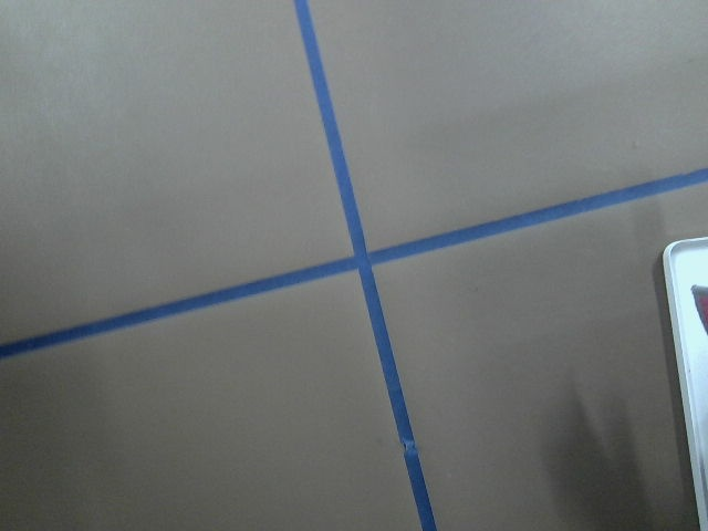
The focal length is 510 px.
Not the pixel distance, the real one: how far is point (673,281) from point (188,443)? 14.1 in
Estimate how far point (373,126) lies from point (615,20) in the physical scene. 7.4 in
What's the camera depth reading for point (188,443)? 14.7 in
